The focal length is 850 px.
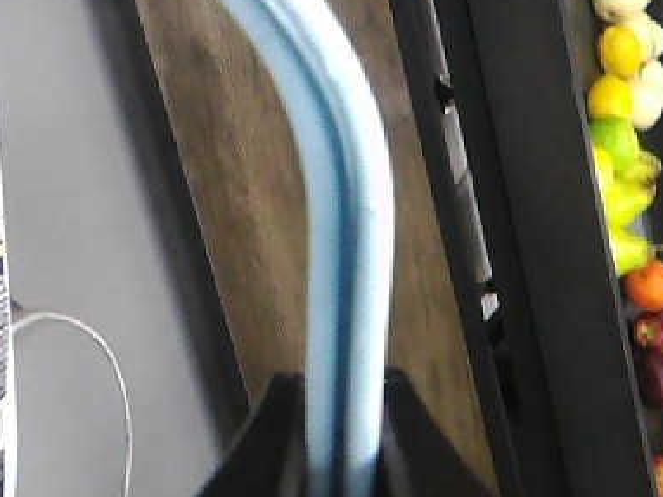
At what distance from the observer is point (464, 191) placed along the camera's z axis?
1.123m

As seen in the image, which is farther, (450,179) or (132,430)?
(132,430)

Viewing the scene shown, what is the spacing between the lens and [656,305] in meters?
1.309

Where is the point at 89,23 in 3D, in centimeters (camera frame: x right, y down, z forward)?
(-38.4, -35.8, 134.8)

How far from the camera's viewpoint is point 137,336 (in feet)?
4.584

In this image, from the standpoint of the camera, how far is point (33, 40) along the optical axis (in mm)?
1255

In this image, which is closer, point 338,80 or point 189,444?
point 338,80

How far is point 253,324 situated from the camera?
1.407m

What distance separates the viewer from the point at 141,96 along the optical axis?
140.0cm

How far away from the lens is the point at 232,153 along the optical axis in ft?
4.314

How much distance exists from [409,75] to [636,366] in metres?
0.560

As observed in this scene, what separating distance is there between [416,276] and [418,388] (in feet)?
0.574

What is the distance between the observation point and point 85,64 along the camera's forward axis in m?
1.335

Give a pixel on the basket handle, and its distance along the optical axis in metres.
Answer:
(360,220), 0.091 metres

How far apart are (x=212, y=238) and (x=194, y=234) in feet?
0.182

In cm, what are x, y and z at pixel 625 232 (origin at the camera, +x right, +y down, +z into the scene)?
(42.6, -2.3, 123.7)

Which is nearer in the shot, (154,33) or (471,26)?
(471,26)

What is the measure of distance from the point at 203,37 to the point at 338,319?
1237 millimetres
